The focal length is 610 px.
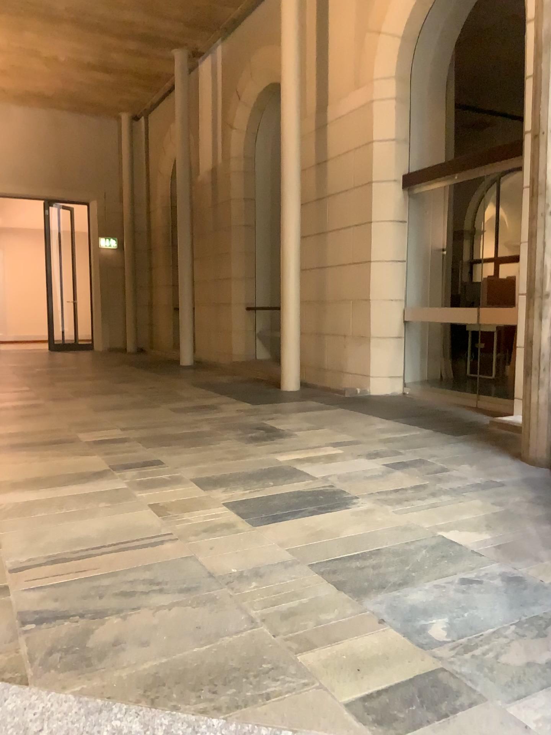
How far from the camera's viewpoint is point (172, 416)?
4.77 meters

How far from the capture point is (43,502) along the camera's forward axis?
2.73m

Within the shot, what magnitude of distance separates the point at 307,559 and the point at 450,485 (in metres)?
1.13

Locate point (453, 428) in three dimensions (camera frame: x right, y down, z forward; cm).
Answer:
(126, 48, 430)

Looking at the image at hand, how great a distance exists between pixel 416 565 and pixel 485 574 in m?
0.22

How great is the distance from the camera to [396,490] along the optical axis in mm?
2912

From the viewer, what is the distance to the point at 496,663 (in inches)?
59.3

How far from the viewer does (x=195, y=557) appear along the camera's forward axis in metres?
2.16

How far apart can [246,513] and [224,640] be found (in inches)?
39.3

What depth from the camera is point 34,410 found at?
4.90m

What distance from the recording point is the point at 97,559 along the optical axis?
212 centimetres

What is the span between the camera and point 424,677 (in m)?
1.44

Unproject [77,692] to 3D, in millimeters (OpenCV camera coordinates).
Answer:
(-452, 763, 1406)

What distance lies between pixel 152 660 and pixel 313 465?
196cm

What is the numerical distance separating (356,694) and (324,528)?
41.9 inches

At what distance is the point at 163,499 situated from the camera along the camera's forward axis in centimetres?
279

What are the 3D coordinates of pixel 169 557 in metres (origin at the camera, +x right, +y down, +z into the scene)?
(-0.37, 0.69, 2.15)
